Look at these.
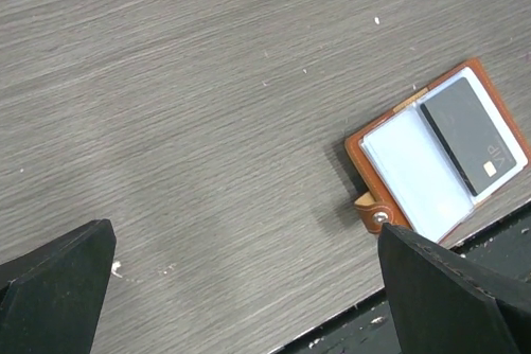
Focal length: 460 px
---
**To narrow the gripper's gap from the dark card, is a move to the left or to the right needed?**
Right.

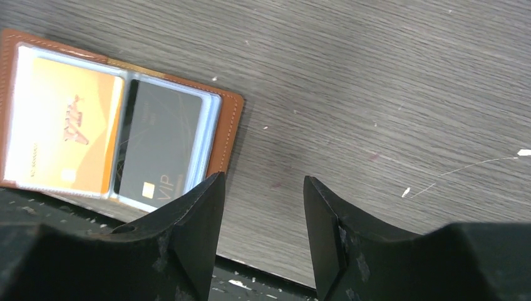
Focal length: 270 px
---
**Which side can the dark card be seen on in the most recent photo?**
Left.

